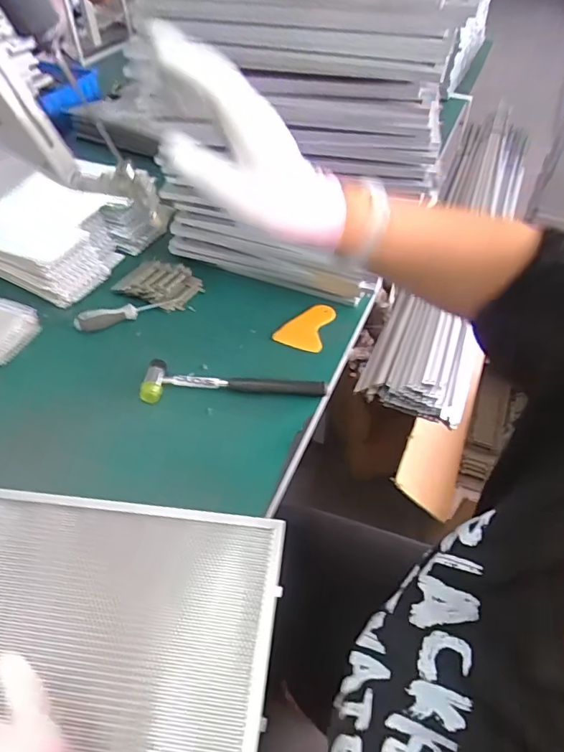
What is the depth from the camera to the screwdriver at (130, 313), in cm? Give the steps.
Edge pixels: (73, 321), (171, 304)
Physical span across the line of sight ≈ 15.3 cm
Span in the image = √((171 − 73)² + (321 − 304)²) = 99 px
Focal length ≈ 500 px
Depth = focal length × physical span ÷ span in the image = 500 × 15.3 ÷ 99 = 77.3 cm
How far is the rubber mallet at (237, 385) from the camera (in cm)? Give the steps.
Edge pixels: (141, 383), (326, 384)
Physical span across the line of sight ≈ 25.2 cm
Span in the image = √((326 − 141)² + (384 − 383)²) = 185 px
Depth = focal length × physical span ÷ span in the image = 500 × 25.2 ÷ 185 = 68.1 cm
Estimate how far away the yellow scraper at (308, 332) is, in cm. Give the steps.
Edge pixels: (322, 304), (301, 351)
Physical span across the line of sight ≈ 7.9 cm
Span in the image = √((322 − 301)² + (351 − 304)²) = 51 px
Depth = focal length × physical span ÷ span in the image = 500 × 7.9 ÷ 51 = 77.5 cm
